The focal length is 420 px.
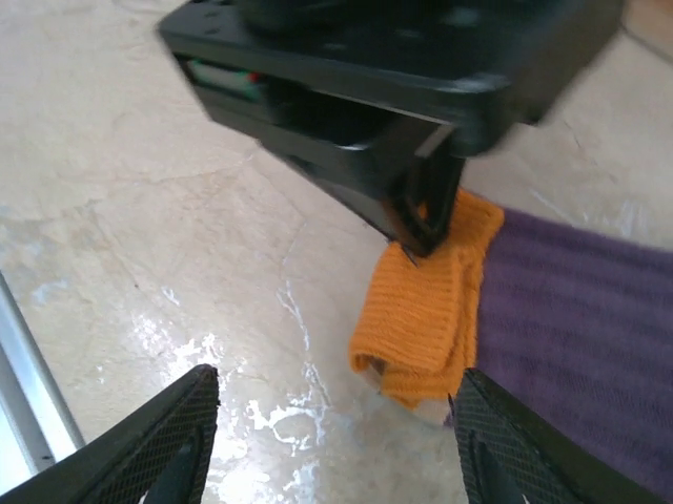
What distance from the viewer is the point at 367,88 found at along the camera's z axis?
6.7 centimetres

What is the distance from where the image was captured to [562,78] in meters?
0.067

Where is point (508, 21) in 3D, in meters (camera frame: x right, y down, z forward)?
(0.025, -0.033, 0.060)

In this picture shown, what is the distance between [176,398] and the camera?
3.08 inches

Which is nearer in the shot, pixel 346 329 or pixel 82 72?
pixel 346 329

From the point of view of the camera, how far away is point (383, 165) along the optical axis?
3.45 inches

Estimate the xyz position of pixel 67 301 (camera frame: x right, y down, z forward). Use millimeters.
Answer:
(-121, 24, 186)

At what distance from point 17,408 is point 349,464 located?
14.1 centimetres

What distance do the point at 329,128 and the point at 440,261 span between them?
78 millimetres

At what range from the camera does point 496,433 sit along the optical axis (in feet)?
0.251

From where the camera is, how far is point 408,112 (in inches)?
2.54

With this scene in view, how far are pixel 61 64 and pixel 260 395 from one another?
218 mm

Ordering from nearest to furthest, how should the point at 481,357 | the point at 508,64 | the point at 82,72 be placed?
the point at 508,64, the point at 481,357, the point at 82,72

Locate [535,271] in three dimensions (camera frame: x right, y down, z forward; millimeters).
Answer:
(78, 8, 159)

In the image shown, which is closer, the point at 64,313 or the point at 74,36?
the point at 64,313

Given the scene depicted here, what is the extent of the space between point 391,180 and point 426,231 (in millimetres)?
54

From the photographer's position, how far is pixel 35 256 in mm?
195

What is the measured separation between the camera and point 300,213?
186 millimetres

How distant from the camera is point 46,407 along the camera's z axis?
0.172 m

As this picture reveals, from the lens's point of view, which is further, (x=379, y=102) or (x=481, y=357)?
(x=481, y=357)

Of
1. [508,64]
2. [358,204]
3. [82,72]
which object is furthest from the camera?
[82,72]

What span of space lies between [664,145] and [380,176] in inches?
6.37
